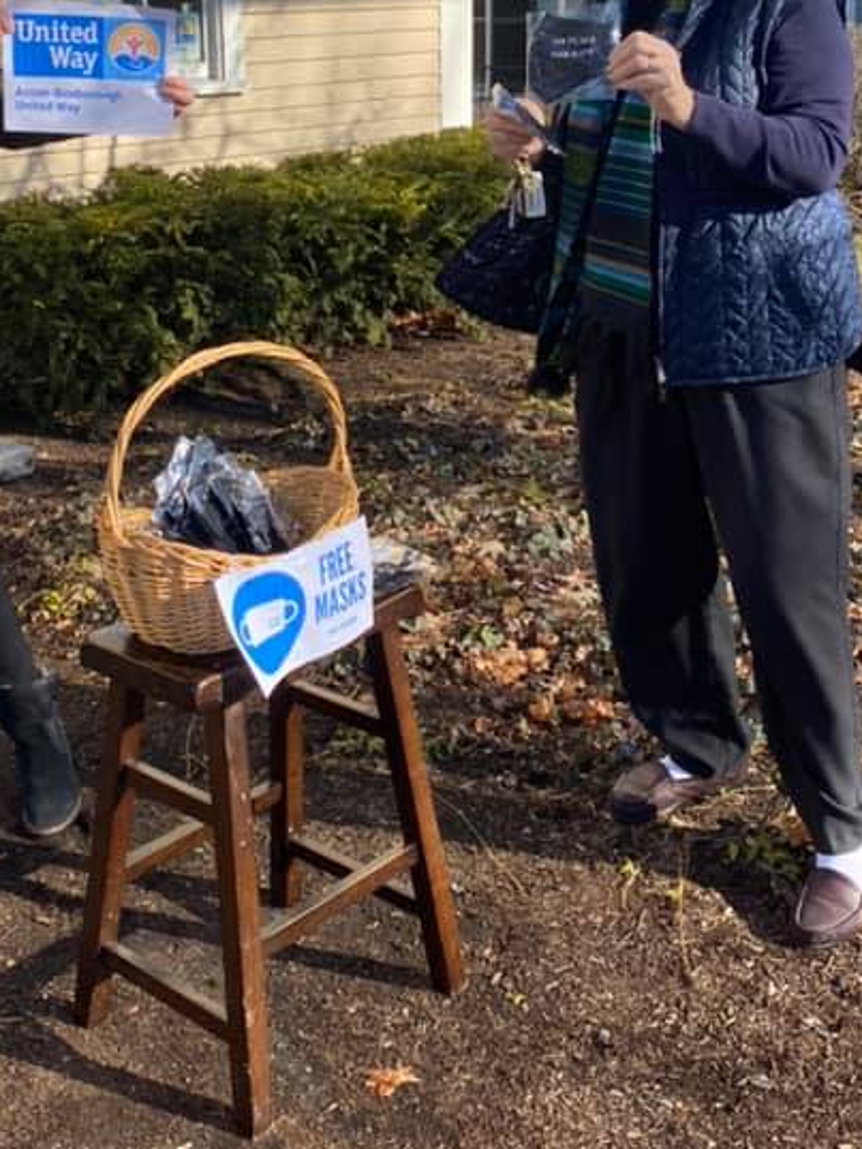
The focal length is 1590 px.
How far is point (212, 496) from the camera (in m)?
2.490
